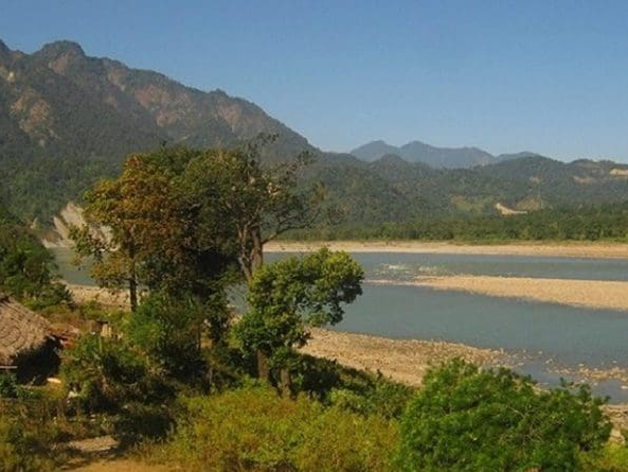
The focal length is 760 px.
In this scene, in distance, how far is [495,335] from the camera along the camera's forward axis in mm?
41729

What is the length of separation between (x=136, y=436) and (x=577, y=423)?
10.1 m

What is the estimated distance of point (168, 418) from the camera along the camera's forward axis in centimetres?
1665

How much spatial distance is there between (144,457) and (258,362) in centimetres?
678

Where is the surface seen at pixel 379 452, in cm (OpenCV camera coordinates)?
(104, 341, 1205)

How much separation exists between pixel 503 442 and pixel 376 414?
1032cm

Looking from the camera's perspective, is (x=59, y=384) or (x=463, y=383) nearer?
(x=463, y=383)

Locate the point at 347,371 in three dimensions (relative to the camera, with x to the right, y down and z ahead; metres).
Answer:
(1.20, 4.80, 26.97)

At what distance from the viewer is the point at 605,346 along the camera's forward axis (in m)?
37.9

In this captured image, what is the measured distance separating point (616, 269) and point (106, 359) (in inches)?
2694

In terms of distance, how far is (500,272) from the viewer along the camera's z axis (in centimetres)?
7820

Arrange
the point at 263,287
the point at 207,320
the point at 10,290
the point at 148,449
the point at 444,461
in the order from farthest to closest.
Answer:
the point at 10,290
the point at 207,320
the point at 263,287
the point at 148,449
the point at 444,461

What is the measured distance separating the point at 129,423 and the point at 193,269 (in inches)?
270

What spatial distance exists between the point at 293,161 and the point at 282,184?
2.48 ft

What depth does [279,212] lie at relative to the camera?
23.5 m

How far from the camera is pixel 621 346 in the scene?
3774 centimetres

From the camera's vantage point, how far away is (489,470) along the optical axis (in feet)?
26.0

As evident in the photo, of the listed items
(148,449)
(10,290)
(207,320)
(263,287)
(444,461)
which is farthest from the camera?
(10,290)

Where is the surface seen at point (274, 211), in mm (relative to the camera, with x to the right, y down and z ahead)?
(-1208, -750, 23424)

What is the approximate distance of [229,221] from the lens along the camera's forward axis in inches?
891

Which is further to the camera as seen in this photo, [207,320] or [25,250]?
[25,250]

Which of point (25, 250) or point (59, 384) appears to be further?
point (25, 250)

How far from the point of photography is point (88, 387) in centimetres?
1807
